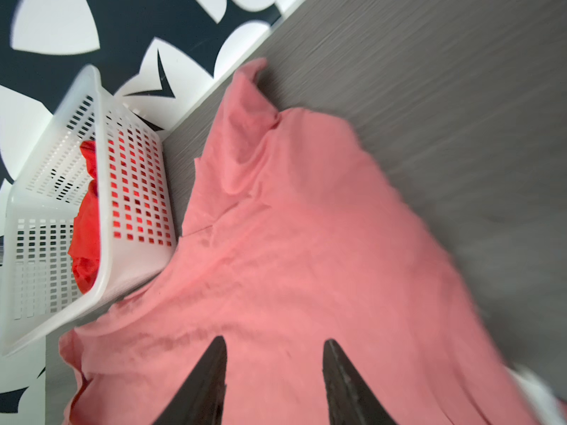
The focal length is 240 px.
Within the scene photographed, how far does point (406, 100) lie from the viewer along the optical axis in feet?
0.629

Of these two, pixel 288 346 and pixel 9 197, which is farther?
pixel 9 197

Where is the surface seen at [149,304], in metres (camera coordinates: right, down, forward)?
(-0.178, 0.115, 0.309)

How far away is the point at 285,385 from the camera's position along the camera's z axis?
20.8 centimetres

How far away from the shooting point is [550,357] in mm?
134

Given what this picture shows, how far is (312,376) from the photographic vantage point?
197 millimetres

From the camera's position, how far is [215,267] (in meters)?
0.271

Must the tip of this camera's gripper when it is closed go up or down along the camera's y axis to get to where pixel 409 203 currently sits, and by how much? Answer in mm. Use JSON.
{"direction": "up", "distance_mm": 57}

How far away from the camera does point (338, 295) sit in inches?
7.72

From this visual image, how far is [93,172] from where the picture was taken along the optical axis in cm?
34.9

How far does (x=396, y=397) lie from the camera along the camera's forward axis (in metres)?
0.165

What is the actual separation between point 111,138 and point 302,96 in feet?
0.695

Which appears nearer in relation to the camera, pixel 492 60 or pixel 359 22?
pixel 492 60

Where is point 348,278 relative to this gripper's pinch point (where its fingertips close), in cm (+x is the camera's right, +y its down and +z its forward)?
(5.6, -0.1, 10.0)

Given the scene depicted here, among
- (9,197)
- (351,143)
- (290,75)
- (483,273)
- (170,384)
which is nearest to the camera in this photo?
(483,273)

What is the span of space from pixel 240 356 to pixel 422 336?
0.167 metres

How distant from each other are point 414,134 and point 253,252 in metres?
0.174

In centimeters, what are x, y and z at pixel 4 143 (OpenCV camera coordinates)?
(-40.0, -9.3, 32.7)

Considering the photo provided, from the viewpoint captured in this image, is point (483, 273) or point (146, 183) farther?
point (146, 183)

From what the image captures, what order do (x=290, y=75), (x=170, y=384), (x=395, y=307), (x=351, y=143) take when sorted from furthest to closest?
1. (x=170, y=384)
2. (x=290, y=75)
3. (x=351, y=143)
4. (x=395, y=307)

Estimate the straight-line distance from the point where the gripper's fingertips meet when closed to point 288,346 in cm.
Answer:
13.4

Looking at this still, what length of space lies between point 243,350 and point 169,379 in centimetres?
13.0

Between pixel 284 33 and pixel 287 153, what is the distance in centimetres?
13.6

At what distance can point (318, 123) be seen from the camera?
0.226 m

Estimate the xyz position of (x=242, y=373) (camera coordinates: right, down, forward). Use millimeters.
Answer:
(-42, 150, 234)

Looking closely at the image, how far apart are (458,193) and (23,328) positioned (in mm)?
589

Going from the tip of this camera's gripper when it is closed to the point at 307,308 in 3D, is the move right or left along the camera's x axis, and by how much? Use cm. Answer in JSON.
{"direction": "right", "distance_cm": 2.4}
